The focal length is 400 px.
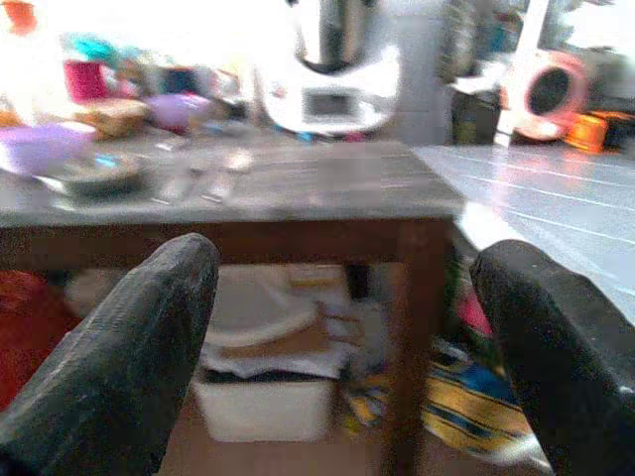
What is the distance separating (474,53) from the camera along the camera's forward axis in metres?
0.873

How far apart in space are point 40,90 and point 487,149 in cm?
80.3

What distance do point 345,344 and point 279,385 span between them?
17.1 cm

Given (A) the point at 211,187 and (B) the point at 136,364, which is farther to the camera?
(A) the point at 211,187

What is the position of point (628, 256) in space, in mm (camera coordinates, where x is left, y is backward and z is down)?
(-269, -342, 21)

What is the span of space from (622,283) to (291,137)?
64.5cm

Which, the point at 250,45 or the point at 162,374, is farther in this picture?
the point at 250,45

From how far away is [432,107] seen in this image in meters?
1.058

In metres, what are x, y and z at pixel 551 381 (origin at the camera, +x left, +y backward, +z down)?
(-0.042, -0.070, 0.026)

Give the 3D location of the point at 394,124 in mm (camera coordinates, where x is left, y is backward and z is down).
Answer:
(-163, -825, -220)

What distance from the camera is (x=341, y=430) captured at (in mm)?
1004

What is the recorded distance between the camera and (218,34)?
986 mm

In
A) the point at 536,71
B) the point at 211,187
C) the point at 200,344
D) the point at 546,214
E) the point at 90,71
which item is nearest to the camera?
the point at 200,344

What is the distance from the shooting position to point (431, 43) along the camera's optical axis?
0.991m

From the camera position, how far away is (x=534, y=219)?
0.423 m

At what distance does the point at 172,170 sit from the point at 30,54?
0.329 m

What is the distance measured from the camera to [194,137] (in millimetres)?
823

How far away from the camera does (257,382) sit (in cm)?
87.4

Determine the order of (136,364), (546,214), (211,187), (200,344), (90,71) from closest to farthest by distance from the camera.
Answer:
(136,364)
(200,344)
(546,214)
(211,187)
(90,71)

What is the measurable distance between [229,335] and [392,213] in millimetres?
560

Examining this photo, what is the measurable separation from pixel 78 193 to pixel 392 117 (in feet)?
1.898

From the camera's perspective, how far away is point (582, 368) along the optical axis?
6.1 centimetres
